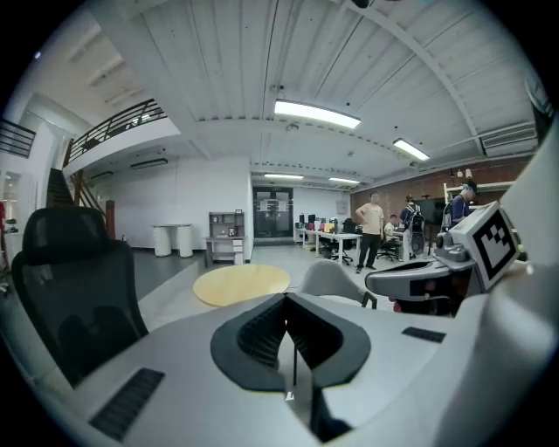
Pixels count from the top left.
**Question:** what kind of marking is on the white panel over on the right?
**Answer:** it has a black and white square marker pattern, like a fiducial tag.

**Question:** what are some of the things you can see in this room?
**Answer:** there's a black mesh office chair, a round table, a grey shelf unit, desks, a staircase and a few people.

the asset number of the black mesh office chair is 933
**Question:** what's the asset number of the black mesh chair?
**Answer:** the black mesh chair's asset number is 933.

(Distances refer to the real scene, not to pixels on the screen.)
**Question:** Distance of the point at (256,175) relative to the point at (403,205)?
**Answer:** 5.01 metres.

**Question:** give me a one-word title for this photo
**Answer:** office

